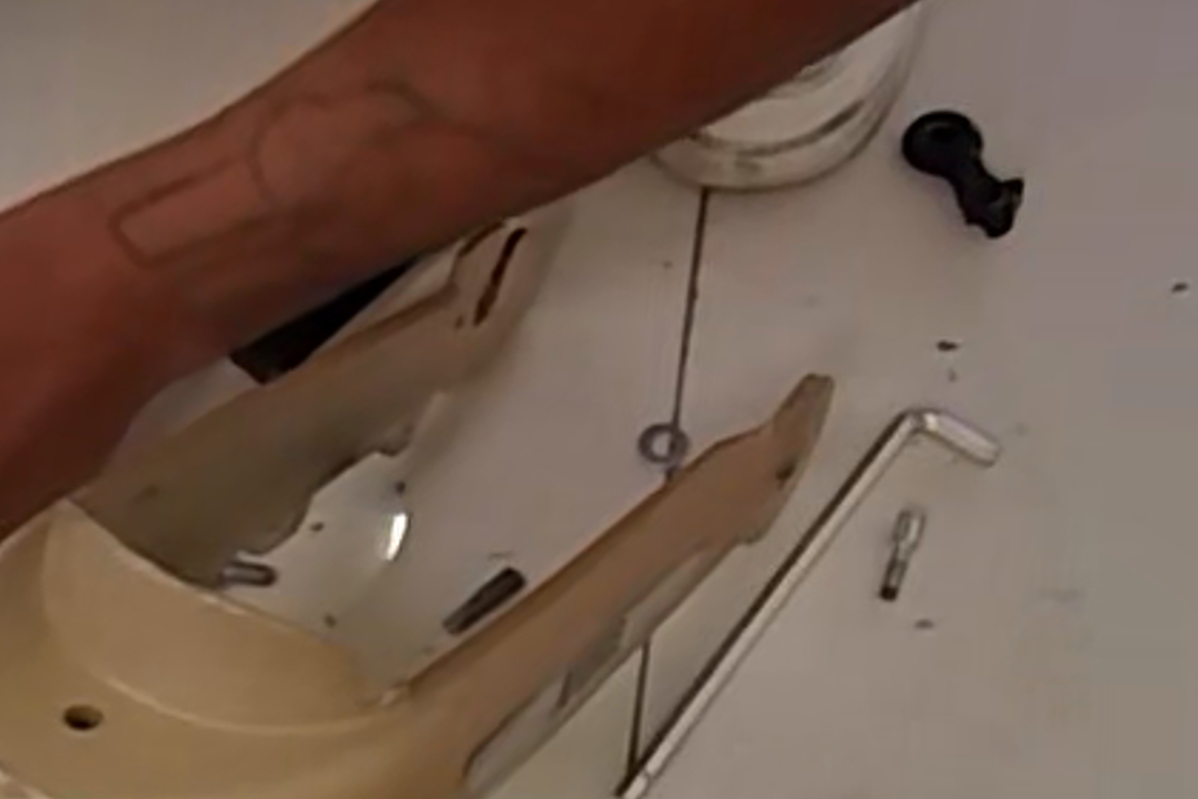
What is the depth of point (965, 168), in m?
0.478
